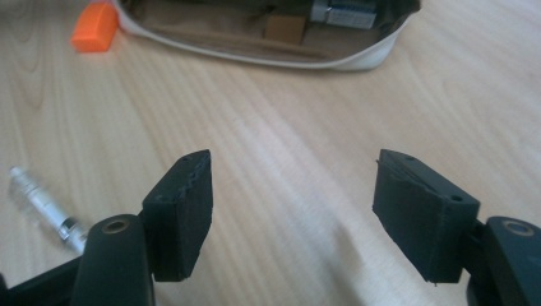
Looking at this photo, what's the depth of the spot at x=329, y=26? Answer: Depth: 19 cm.
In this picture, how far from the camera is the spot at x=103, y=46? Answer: About 21 cm.
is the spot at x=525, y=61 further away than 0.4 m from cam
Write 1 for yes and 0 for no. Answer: 0
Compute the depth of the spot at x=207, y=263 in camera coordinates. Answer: Close to 13 cm.
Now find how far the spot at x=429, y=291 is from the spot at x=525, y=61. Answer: Close to 17 cm.
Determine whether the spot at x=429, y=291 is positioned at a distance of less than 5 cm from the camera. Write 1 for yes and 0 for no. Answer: 0
